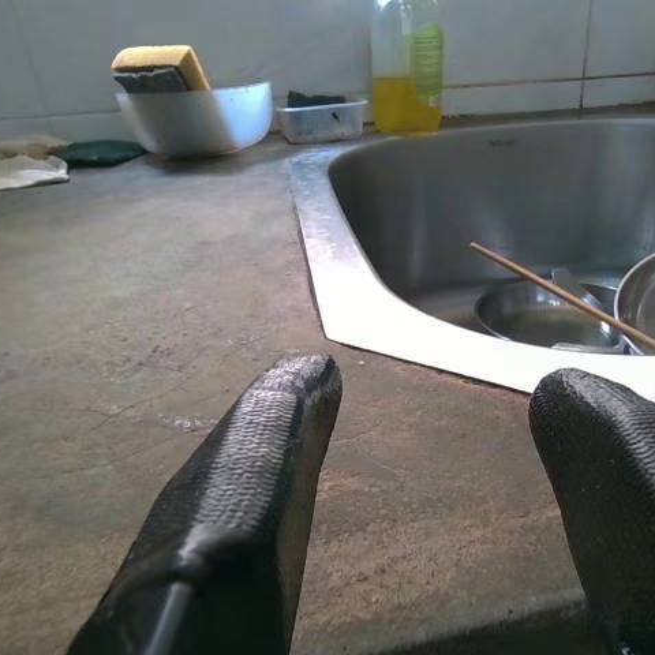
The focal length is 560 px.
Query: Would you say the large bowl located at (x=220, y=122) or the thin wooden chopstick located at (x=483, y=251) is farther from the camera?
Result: thin wooden chopstick
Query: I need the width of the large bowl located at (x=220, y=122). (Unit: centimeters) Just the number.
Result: 5.3
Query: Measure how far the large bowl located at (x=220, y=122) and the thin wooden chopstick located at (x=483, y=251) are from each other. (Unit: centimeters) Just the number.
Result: 29.3
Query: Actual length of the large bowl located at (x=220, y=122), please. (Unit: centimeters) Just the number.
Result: 12.0
